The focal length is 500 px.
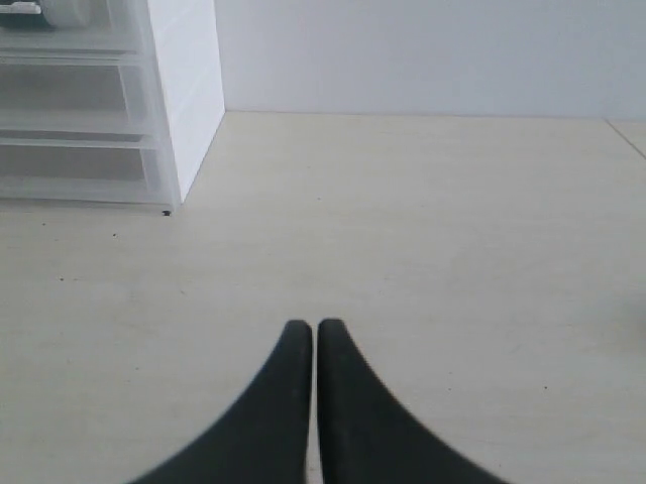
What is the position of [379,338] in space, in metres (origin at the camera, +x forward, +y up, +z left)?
(0.351, -0.083, -0.041)

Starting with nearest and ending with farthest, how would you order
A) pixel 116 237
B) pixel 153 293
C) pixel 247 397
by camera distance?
1. pixel 247 397
2. pixel 153 293
3. pixel 116 237

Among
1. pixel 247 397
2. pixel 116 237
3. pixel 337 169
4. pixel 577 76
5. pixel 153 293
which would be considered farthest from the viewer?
pixel 577 76

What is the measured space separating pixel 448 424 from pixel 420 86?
1.519 ft

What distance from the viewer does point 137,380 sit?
0.320 m

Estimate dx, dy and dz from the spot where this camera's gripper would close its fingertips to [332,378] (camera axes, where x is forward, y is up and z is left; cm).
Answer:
(-3.1, 0.4, -0.3)

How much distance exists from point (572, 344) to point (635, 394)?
47 mm

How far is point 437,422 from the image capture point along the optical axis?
0.298m

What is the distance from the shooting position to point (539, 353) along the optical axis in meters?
0.343

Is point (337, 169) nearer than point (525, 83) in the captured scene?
Yes

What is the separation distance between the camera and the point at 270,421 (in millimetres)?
74

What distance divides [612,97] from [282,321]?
0.548 meters

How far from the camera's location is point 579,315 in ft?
1.224

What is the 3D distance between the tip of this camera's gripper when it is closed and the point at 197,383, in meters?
0.225

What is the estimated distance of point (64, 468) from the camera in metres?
0.273

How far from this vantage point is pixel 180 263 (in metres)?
0.415

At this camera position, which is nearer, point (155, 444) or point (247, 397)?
point (247, 397)

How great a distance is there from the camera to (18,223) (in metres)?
0.458

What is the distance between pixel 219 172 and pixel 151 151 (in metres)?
0.102

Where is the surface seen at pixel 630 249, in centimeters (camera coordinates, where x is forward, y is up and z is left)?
(43.9, -2.5, -27.0)

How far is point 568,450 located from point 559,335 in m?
0.090

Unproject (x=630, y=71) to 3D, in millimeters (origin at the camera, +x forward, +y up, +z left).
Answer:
(630, 188, -387)

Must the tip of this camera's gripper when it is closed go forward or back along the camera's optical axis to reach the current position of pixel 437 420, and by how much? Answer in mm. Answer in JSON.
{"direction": "forward", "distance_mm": 180}

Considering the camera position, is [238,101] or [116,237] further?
[238,101]

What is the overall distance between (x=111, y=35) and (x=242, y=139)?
23.2 cm

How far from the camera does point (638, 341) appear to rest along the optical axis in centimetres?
35.3

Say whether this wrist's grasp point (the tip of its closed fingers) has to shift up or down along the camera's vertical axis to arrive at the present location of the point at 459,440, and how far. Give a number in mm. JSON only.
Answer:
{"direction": "down", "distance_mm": 95}
